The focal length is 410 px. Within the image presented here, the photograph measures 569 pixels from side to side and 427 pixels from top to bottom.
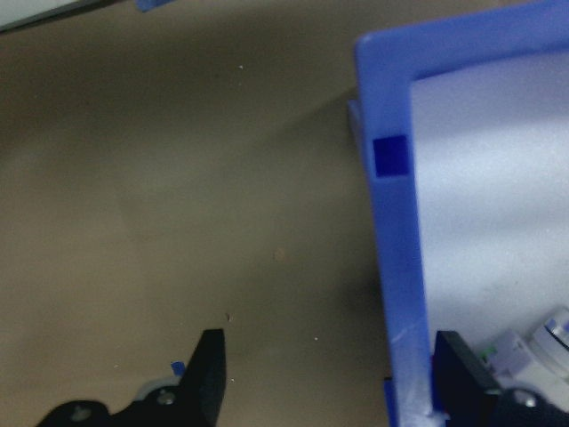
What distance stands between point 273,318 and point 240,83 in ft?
0.498

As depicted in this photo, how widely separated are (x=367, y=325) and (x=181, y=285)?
127mm

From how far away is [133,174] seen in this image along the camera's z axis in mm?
258

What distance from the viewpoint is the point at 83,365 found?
308 mm

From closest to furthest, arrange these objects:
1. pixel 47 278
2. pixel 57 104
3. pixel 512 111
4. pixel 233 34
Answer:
1. pixel 512 111
2. pixel 233 34
3. pixel 57 104
4. pixel 47 278

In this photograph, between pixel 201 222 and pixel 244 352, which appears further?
pixel 244 352

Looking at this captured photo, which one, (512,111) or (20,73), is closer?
(512,111)

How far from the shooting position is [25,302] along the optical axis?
29.6cm

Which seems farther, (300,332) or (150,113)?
(300,332)

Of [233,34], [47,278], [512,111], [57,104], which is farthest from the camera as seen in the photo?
[47,278]

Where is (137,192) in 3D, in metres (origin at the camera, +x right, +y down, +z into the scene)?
(-0.096, -0.014, 0.261)

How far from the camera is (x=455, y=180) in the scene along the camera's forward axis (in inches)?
8.54

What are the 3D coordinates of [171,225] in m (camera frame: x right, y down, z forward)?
(-0.075, 0.007, 0.265)

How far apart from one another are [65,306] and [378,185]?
269mm

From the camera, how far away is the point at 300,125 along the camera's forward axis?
237 mm

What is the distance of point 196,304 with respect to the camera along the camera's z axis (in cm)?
28.1

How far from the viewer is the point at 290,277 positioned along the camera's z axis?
26.7cm

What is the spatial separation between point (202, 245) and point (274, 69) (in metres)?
0.118

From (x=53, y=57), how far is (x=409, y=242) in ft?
0.773

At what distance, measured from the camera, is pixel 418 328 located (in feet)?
0.408

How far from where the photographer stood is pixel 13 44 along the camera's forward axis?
0.791 feet

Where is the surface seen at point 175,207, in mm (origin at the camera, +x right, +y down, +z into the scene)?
(-72, -4, 261)

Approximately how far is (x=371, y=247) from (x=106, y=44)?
19.7 cm
